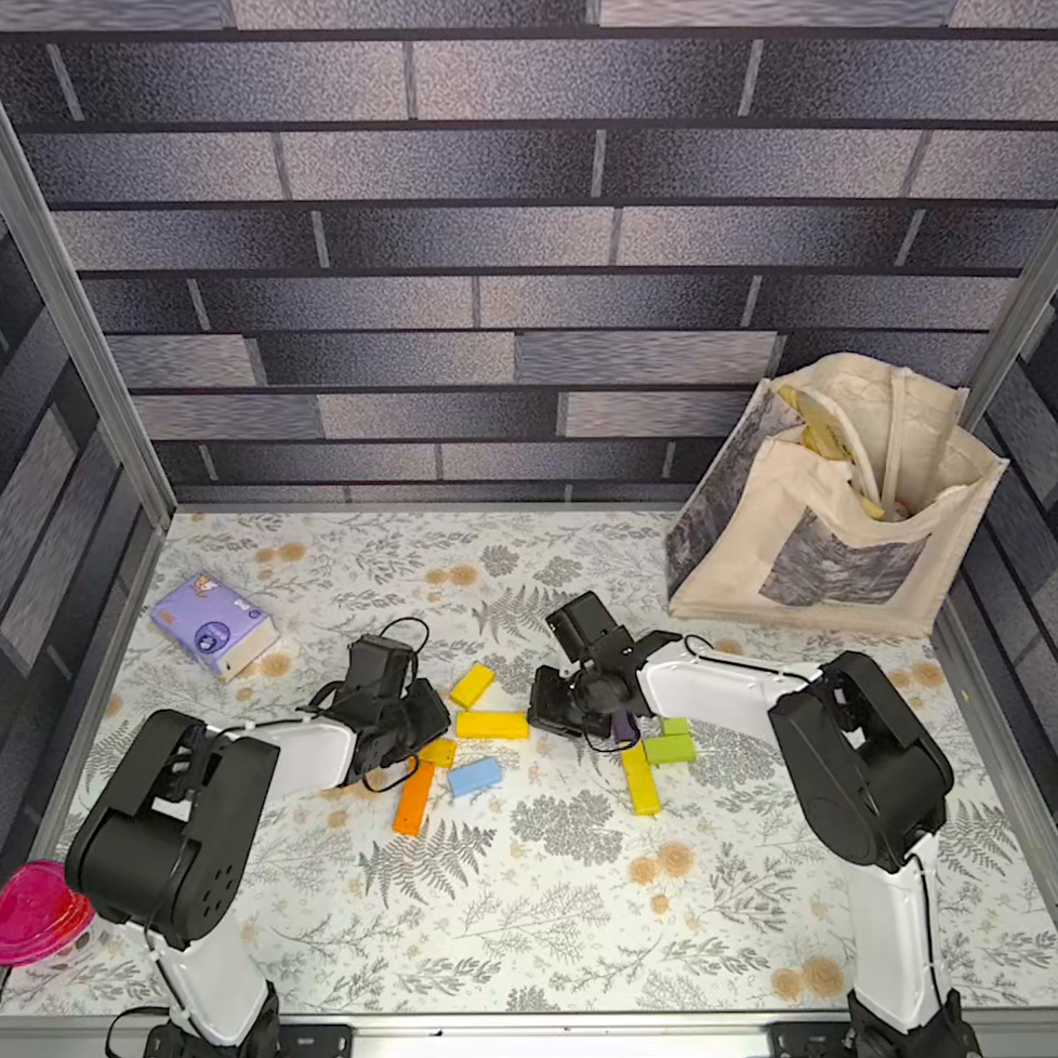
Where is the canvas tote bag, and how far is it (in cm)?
(830, 491), 88.9 cm
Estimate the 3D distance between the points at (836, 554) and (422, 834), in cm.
57.5
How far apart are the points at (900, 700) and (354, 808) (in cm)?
61.3
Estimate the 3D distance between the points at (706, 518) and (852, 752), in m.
0.604
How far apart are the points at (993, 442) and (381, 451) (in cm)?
86.7
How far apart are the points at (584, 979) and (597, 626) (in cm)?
36.3
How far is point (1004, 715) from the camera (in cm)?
105.9
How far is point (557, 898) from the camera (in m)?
0.862
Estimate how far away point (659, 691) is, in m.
0.714
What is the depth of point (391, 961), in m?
0.819
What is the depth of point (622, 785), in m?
0.942
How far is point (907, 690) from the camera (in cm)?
103.2
